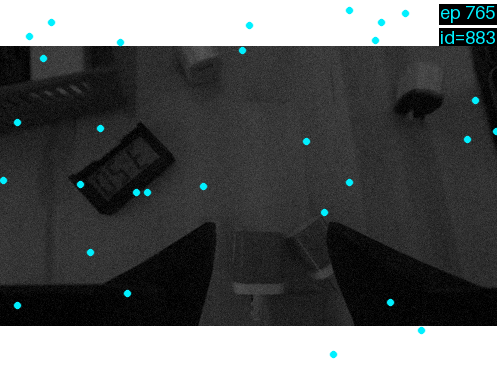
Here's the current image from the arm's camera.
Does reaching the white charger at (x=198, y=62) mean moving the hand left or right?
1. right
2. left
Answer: 2
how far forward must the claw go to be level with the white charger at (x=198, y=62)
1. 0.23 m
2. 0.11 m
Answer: 2
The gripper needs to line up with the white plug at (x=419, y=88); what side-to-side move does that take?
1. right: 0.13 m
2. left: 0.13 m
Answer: 1
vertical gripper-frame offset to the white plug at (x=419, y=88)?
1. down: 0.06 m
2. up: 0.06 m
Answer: 2
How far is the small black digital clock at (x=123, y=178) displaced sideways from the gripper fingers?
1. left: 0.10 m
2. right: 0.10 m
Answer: 1
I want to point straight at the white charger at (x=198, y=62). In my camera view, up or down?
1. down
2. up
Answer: 2
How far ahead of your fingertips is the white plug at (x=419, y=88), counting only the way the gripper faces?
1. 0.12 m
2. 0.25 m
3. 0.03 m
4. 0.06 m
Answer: 1
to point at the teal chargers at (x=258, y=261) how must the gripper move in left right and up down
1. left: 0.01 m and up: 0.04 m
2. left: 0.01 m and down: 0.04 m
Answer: 2
